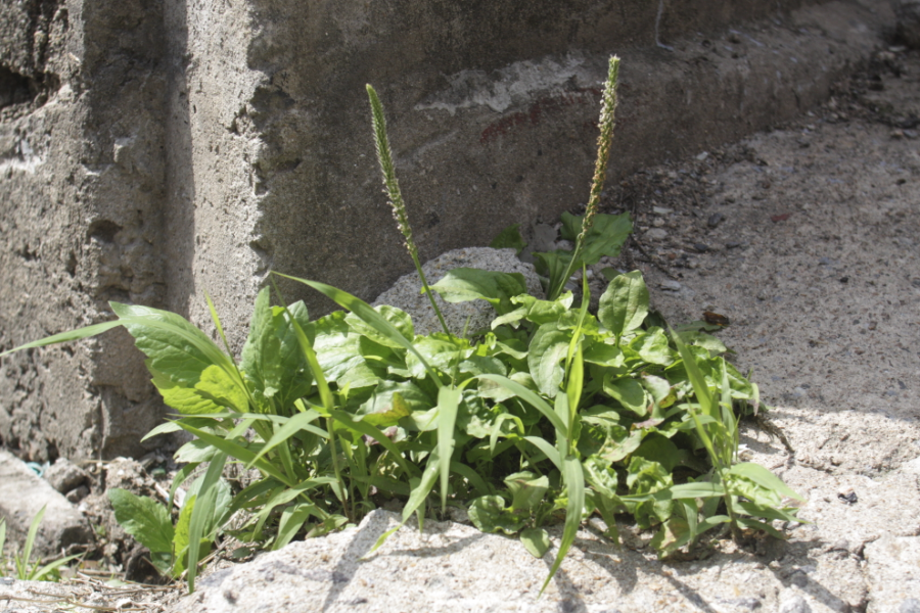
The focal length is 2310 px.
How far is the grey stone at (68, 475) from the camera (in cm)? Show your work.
Edge pixels: (58, 458), (84, 484)
True size ≈ 3.2 cm
Apparent size = sqrt((84 - 58)^2 + (484 - 458)^2) = 37 px
Depth = focal length * true size / apparent size = 2310 * 3.2 / 37 = 199.8 cm
